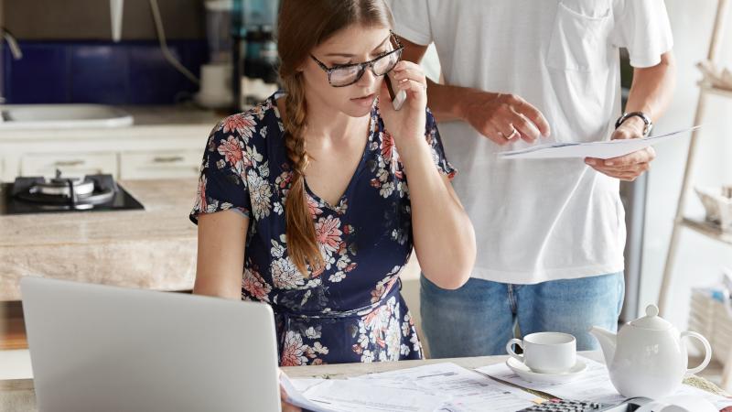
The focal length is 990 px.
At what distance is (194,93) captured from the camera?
4.86 m

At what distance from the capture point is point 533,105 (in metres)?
1.97

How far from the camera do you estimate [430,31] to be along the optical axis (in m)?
2.04

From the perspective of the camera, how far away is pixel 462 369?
1638mm

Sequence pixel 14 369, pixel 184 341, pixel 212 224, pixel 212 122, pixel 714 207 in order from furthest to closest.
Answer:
pixel 212 122 > pixel 714 207 > pixel 14 369 > pixel 212 224 > pixel 184 341

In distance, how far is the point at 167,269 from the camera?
2.45 metres

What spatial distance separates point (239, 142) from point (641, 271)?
2364 mm

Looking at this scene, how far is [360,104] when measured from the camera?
167cm

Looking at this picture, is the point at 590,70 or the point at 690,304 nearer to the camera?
the point at 590,70

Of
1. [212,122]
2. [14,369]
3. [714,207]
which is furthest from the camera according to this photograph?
[212,122]

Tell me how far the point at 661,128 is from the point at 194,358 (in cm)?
286

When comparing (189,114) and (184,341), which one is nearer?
(184,341)

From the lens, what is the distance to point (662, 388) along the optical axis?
1471mm

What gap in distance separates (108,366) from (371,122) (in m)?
0.80

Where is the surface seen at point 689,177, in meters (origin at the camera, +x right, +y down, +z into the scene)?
(1.09, -0.10, 3.34)

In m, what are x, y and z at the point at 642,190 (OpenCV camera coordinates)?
(0.98, -0.05, 3.49)

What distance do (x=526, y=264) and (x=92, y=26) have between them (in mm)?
3335

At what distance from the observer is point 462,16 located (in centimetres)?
197

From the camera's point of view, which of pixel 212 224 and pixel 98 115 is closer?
pixel 212 224

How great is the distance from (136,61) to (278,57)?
127 inches

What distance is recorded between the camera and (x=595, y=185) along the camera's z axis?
1988 mm

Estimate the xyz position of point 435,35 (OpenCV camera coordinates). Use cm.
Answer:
(14, -35, 204)

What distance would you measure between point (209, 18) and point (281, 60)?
124 inches
